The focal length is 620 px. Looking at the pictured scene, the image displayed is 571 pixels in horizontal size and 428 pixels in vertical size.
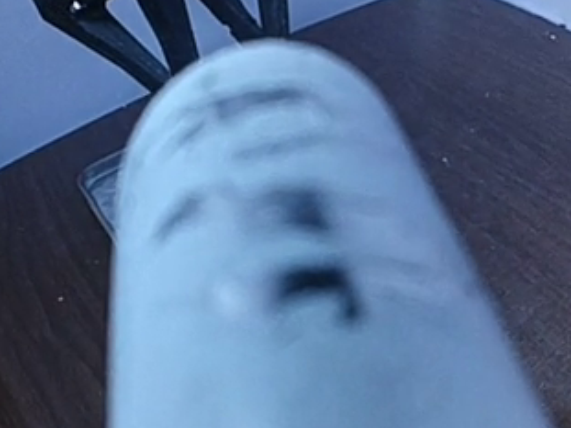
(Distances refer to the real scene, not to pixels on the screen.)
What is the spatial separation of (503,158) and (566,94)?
0.431 ft

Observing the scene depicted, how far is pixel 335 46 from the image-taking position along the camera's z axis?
652 mm

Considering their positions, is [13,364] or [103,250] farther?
[103,250]

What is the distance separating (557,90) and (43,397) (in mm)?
516

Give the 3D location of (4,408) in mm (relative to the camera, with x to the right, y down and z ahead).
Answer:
(-184, 124, 365)

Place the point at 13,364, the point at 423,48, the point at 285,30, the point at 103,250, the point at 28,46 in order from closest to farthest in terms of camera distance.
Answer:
1. the point at 285,30
2. the point at 13,364
3. the point at 103,250
4. the point at 28,46
5. the point at 423,48

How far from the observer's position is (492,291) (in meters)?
0.392

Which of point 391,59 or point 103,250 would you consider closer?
point 103,250

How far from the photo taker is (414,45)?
644 millimetres

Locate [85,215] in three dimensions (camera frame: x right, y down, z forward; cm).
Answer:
(-16.4, 0.0, 49.3)

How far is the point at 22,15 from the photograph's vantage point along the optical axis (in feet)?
1.828

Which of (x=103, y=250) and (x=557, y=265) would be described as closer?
(x=557, y=265)

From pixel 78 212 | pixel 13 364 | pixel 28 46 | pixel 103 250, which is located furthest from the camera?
pixel 28 46

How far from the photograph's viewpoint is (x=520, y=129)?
0.515 m

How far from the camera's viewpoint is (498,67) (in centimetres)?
59.7

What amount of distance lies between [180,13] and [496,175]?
330mm

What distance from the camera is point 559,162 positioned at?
480 mm

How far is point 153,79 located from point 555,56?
50.7 centimetres

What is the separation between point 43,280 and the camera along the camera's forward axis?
1.464 feet

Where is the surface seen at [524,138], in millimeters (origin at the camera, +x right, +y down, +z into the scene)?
(204, -66, 507)

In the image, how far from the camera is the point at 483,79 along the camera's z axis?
22.82 inches

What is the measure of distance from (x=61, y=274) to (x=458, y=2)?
0.555 meters

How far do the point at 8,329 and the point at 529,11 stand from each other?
0.648 m
